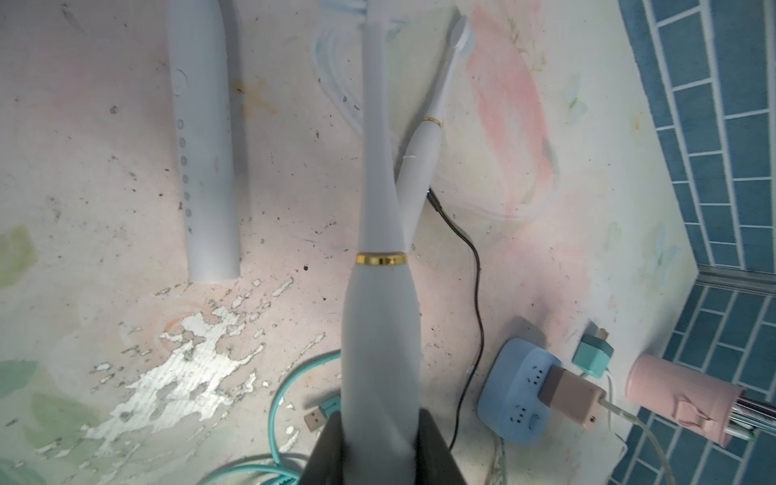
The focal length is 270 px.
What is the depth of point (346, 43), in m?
0.173
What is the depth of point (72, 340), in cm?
13.7
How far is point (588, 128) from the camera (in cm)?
31.1
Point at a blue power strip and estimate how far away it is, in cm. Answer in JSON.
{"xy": [515, 398], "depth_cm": 27.5}
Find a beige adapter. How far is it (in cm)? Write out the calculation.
Location: (570, 394)
Edges: (563, 414), (582, 378)
Size in pixels = sqrt((582 - 563)^2 + (414 - 378)^2) = 41 px
Real size ≈ 3.9 cm
Depth = focal length * real size / size in pixels = 270 * 3.9 / 41 = 25.7 cm
